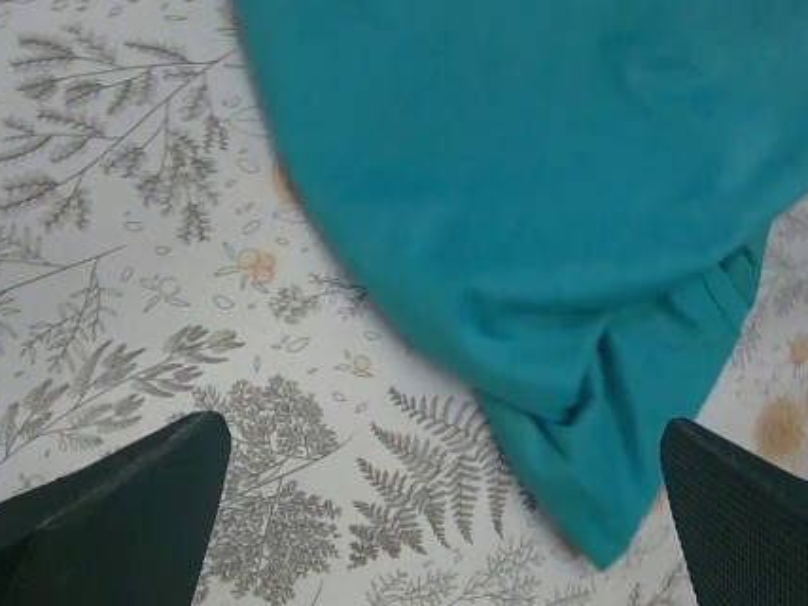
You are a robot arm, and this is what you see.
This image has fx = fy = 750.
> Would the flowered table cover at (91, 262) sit on the left once the photo is rotated through 180 degrees?
no
> To fix the centring error on the teal cloth at (549, 95), should the camera be rotated left or right?
right
